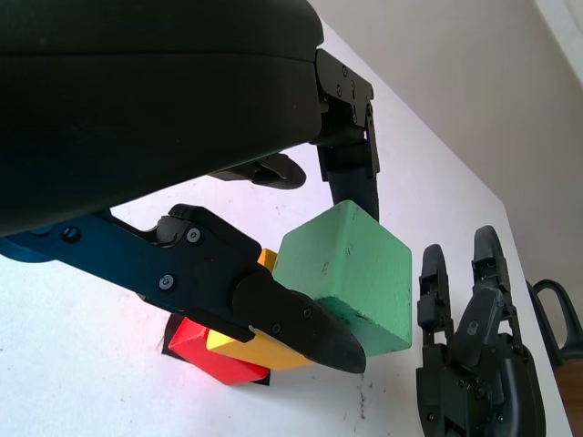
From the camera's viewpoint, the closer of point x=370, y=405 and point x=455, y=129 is point x=370, y=405.
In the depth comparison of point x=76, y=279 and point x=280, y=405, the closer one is point x=76, y=279.
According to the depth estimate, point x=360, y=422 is 29.8 centimetres from the camera.
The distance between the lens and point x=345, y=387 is 30.1 centimetres.
